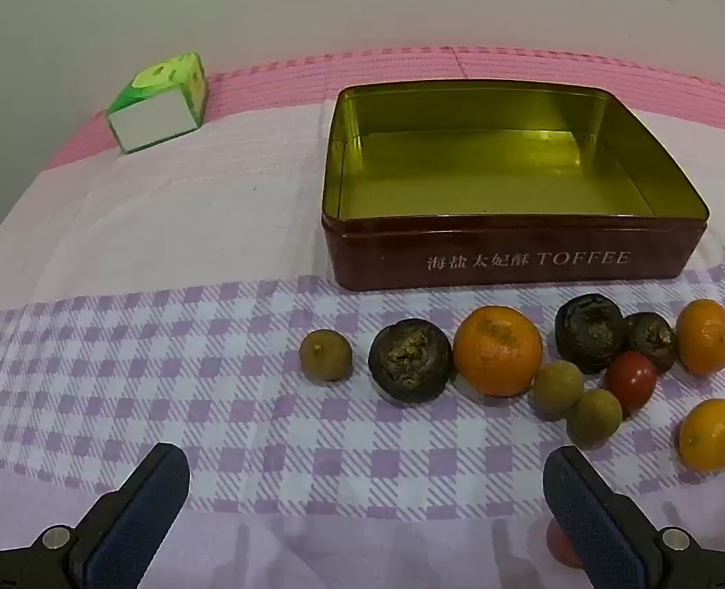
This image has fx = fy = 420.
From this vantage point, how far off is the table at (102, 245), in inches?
Roughly 12 inches from the viewpoint.
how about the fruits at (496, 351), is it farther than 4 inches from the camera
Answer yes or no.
Yes
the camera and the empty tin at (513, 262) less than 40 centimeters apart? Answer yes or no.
Yes
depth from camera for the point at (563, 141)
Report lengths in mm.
Its depth is about 324 millimeters.
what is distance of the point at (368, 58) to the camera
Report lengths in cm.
I'd say 48 centimeters.
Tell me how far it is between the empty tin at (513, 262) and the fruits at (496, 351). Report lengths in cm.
7 centimeters or so.
